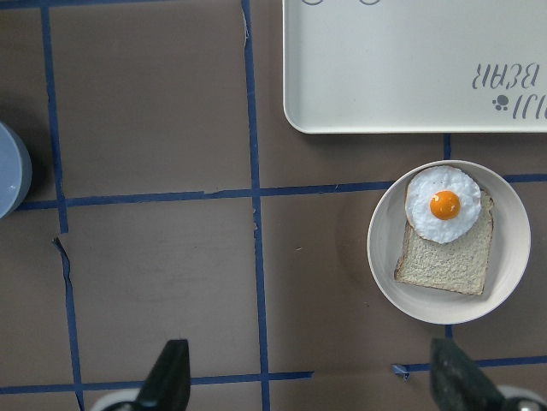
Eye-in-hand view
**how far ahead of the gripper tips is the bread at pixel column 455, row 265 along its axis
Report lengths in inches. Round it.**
approximately 13 in

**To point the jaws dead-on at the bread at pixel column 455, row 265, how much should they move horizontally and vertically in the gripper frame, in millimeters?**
right: 208 mm / down: 49 mm

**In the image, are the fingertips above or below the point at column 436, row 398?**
above

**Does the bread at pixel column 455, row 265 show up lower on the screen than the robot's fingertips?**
no

